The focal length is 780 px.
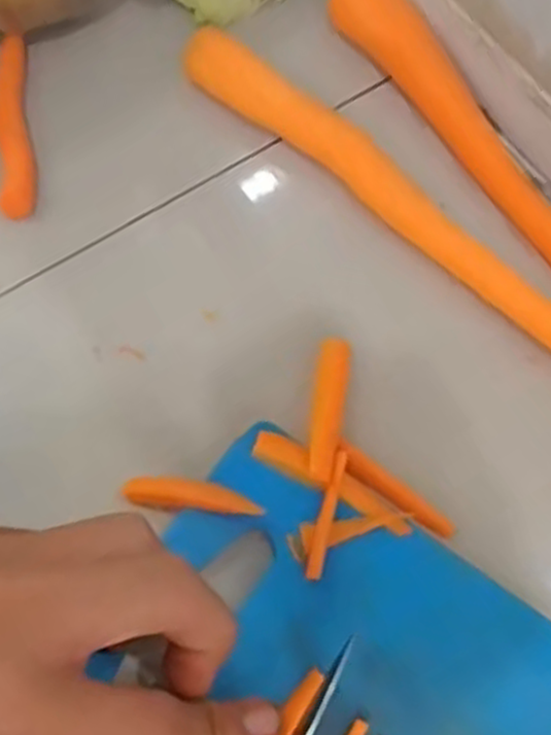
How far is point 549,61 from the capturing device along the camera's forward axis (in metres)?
0.271

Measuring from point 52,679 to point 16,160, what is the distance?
193 millimetres

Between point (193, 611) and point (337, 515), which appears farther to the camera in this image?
point (337, 515)

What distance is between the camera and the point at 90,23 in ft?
1.054

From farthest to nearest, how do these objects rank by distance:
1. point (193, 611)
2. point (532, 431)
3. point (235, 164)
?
point (235, 164) → point (532, 431) → point (193, 611)

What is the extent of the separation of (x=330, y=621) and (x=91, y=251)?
0.155 metres

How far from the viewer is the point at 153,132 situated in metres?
0.307

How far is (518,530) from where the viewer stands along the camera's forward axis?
262 mm

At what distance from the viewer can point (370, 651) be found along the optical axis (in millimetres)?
233

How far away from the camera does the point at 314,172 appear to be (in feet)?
0.994

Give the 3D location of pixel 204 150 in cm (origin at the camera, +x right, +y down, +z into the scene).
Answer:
(-2.8, -8.5, 30.4)

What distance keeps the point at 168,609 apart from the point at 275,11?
0.833ft

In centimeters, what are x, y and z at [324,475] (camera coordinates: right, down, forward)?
(1.5, 3.3, 24.5)

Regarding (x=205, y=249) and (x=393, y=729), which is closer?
(x=393, y=729)

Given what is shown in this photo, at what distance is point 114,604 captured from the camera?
0.189 m

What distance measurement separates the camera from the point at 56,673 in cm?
18.4

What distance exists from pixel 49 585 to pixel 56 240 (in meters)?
0.142

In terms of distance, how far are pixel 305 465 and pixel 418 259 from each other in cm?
9.2

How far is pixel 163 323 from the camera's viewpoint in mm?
277

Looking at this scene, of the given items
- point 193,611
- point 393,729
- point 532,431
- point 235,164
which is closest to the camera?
point 193,611

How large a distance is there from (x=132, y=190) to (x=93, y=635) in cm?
17.2

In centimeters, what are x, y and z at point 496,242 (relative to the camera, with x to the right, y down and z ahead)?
(8.2, -4.7, 29.8)

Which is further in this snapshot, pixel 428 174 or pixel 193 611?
pixel 428 174
